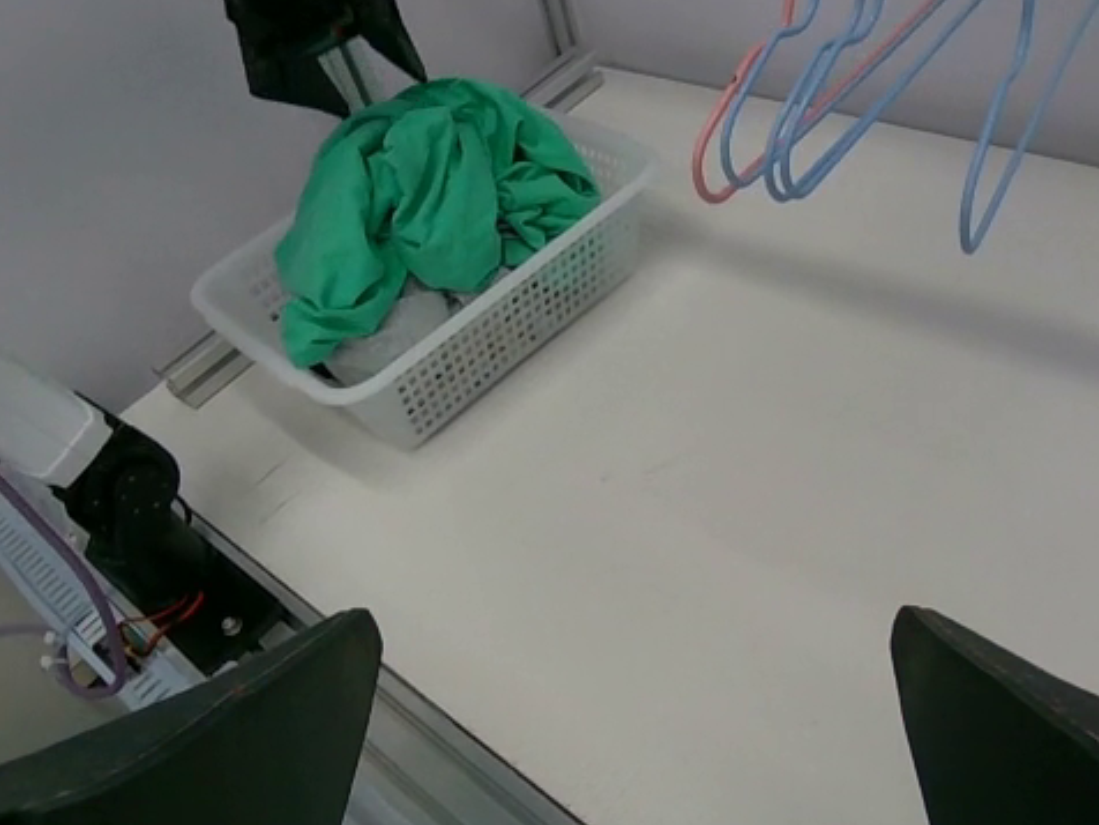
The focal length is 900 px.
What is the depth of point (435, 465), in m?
0.716
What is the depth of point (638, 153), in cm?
75.5
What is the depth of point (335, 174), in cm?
64.1
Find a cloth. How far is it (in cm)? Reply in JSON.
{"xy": [444, 183], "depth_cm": 65.9}
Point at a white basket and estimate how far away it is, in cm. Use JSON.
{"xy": [536, 299], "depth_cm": 72.3}
